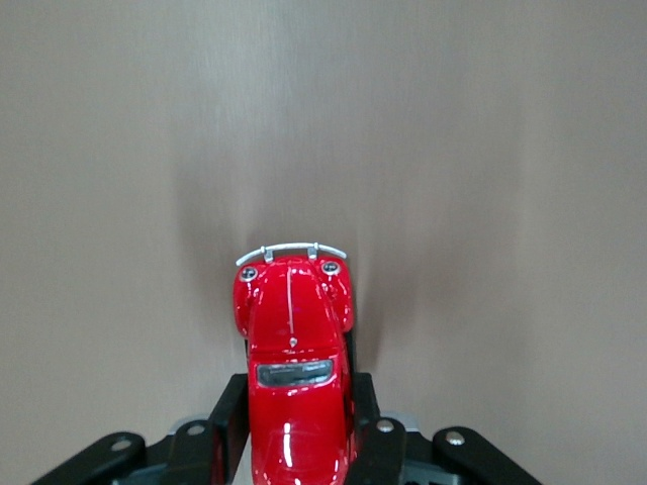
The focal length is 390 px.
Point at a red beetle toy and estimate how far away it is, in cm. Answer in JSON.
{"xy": [293, 298], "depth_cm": 13.8}
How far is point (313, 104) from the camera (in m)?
0.155
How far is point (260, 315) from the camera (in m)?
0.137
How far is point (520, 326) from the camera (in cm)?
16.9
